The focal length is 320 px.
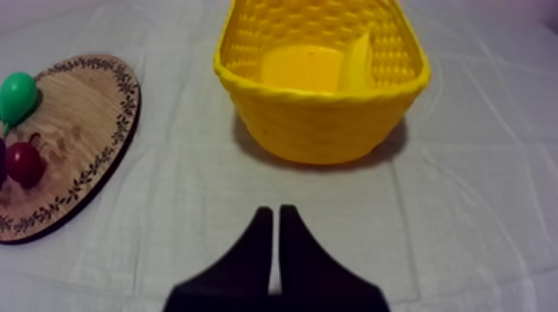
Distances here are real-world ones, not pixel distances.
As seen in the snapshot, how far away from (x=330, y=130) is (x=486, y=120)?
0.788 ft

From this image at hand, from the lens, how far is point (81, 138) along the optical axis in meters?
0.33

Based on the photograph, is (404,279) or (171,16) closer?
(404,279)

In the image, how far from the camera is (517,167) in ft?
1.02

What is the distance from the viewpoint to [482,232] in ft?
0.87

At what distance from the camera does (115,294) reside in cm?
22.8

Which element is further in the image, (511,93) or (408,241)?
(511,93)

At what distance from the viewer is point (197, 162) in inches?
12.26

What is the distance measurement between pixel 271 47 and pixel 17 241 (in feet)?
1.25

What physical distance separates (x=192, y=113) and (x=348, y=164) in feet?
0.59

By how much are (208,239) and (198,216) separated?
0.02 m

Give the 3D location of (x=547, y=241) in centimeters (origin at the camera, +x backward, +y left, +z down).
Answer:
(-25.4, -27.6, 9.0)

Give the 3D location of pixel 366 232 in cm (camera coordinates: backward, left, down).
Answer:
(-26.9, -6.8, 6.5)

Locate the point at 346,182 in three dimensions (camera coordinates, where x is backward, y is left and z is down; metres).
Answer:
(-0.299, -0.055, 0.023)

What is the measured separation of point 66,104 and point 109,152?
0.15m

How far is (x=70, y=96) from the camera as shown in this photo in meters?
0.37

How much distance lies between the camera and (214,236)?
266 mm

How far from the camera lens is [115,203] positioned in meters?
0.28

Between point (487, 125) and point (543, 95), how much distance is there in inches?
6.78

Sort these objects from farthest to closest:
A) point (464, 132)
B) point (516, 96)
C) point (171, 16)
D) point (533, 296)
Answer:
point (171, 16)
point (516, 96)
point (464, 132)
point (533, 296)

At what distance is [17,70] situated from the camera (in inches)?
16.84

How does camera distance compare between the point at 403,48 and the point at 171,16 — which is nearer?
the point at 403,48

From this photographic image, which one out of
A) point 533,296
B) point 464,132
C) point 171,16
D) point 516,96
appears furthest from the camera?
point 171,16
